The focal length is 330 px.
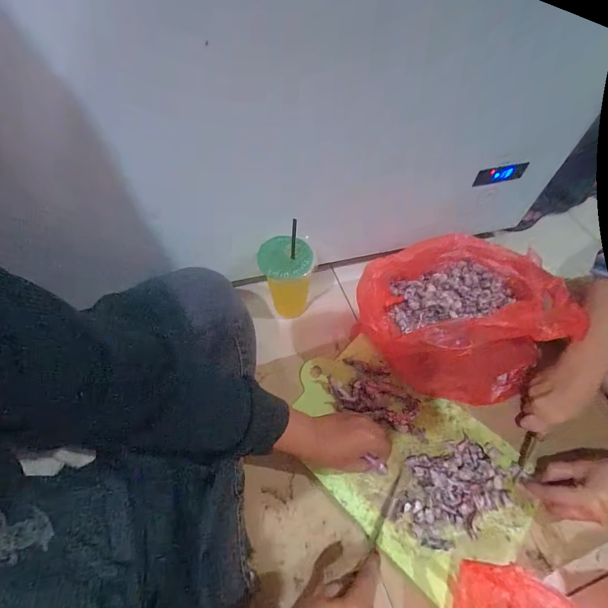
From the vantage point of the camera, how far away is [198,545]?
361 millimetres

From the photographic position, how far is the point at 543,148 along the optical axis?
571mm

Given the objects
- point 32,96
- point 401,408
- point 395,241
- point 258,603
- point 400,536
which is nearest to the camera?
point 32,96

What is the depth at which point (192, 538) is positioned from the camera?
1.173ft

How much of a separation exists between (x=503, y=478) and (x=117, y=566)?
497 mm

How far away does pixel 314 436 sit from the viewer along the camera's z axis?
0.42m

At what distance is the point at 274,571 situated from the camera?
0.43m

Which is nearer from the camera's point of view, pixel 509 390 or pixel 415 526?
pixel 415 526

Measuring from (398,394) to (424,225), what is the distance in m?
0.33

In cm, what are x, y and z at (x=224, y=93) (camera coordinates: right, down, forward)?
(-6.6, -17.4, 27.4)

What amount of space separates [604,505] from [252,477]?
1.492ft

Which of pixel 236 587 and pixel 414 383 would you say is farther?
pixel 414 383

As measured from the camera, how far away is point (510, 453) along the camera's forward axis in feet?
1.65

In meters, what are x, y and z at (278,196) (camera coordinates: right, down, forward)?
(-0.037, -0.160, 0.490)

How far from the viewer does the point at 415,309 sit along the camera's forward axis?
56.5 centimetres

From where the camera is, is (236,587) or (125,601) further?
(236,587)

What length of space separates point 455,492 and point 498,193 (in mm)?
532

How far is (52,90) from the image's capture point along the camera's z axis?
331 mm

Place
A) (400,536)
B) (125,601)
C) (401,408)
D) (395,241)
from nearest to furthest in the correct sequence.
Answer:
(125,601)
(400,536)
(401,408)
(395,241)

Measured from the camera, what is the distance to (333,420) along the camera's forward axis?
1.463 ft

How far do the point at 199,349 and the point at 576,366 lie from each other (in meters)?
0.53

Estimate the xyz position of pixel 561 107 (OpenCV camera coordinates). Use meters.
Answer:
(0.396, -0.302, 0.510)

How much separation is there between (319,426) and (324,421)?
14mm
